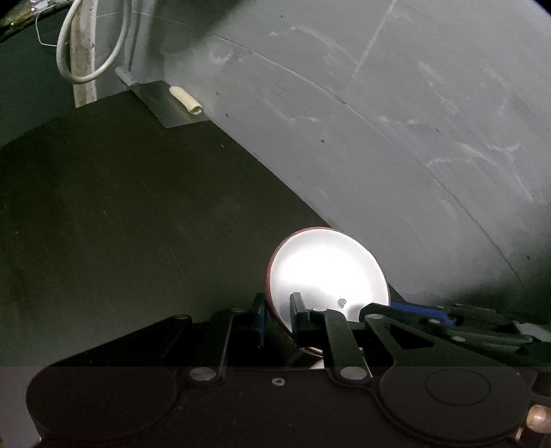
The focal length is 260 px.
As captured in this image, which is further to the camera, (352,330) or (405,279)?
(405,279)

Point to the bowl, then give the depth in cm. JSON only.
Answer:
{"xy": [327, 272], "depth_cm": 18.7}

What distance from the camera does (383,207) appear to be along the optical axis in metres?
0.276

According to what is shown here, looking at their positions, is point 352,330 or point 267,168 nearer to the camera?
point 352,330

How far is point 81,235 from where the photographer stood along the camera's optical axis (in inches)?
8.62

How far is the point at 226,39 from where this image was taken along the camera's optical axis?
284mm

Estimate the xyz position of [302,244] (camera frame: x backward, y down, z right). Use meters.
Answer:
(-0.183, 0.004, 0.017)

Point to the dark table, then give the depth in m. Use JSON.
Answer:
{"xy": [121, 224], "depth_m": 0.243}

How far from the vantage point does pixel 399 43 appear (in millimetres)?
167

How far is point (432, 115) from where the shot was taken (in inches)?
7.40

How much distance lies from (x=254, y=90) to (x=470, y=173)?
11.02 inches

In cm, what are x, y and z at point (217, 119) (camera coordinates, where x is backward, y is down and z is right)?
(-38.2, -19.4, -10.0)

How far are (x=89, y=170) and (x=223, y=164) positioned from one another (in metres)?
0.190

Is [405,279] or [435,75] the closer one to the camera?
[435,75]

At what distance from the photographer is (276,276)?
6.61 inches

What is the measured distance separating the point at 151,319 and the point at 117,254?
0.251ft

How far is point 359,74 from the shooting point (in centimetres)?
21.3

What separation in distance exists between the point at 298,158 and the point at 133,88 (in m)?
0.357

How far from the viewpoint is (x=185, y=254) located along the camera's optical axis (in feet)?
0.824
